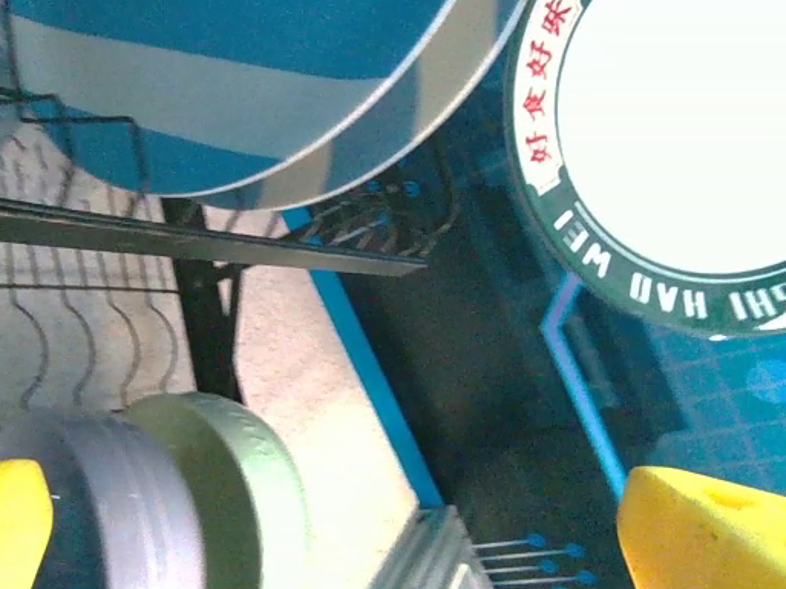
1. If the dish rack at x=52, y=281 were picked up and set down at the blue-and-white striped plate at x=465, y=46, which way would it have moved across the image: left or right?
right
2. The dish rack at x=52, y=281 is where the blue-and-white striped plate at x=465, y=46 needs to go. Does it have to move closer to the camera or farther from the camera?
farther
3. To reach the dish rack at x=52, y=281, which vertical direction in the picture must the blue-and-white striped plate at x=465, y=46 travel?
down
